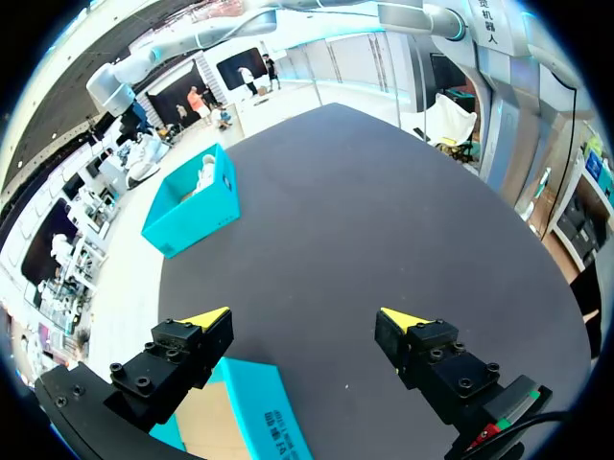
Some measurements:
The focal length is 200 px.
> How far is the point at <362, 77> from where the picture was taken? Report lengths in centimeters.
Approximately 327.7 centimeters
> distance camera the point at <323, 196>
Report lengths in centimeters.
Approximately 51.3 centimeters
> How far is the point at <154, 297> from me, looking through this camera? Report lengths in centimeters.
Approximately 161.1 centimeters
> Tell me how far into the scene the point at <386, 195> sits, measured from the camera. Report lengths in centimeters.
Approximately 45.3 centimeters
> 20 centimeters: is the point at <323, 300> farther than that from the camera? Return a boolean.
True
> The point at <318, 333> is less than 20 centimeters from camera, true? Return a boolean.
False
